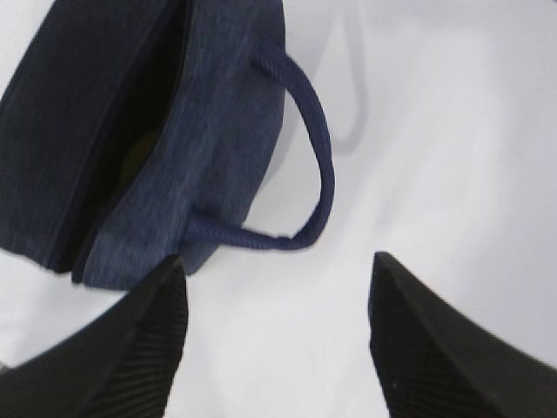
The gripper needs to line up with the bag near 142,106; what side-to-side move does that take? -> Close to 7.8 centimeters to the left.
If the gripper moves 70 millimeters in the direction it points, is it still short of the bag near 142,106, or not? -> yep
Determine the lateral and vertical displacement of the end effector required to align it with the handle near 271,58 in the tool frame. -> It's 0.1 centimeters to the right and 4.3 centimeters up in the gripper's frame.
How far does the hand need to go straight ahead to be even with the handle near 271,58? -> 15.0 centimeters along the approach axis.
